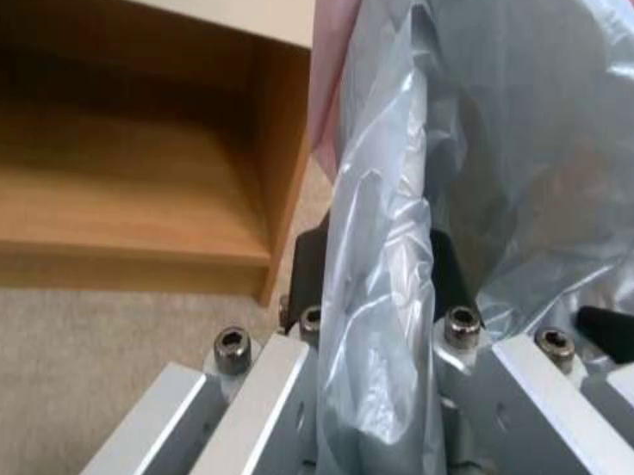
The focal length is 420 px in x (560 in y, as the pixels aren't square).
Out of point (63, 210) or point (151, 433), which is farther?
point (63, 210)

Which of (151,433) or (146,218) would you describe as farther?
(146,218)

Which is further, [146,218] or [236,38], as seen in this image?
[236,38]

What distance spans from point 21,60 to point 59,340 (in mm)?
320

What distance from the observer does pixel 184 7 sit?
0.335 m

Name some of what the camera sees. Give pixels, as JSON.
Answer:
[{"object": "garbage bag", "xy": [379, 249]}]

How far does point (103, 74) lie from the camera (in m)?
0.616

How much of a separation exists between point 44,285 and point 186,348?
0.162 m

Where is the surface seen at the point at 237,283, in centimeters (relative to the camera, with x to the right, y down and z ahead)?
(-10.1, 4.4, 54.2)

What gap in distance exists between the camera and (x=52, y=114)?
20.93 inches

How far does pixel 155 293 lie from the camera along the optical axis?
51.6cm

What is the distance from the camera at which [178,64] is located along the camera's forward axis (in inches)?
26.13

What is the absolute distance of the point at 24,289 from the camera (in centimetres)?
46.4

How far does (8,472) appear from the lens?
0.370 m

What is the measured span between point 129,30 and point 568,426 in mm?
679

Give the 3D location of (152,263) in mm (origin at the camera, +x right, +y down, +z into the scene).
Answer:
(-189, 22, 489)

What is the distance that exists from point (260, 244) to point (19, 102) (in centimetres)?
33.1

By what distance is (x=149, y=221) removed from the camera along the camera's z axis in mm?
485
